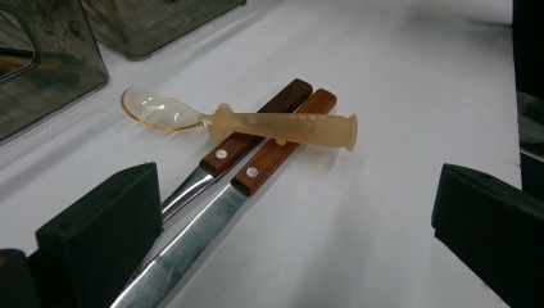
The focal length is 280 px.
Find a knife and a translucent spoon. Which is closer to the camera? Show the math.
Knife: pixel (171, 265), depth ≈ 11.8 cm
Translucent spoon: pixel (161, 112), depth ≈ 17.1 cm
Comparison: 11.8 < 17.1
Closer to the camera: knife
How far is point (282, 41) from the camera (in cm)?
24.9
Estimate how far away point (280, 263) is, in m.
0.12
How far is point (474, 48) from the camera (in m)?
0.28
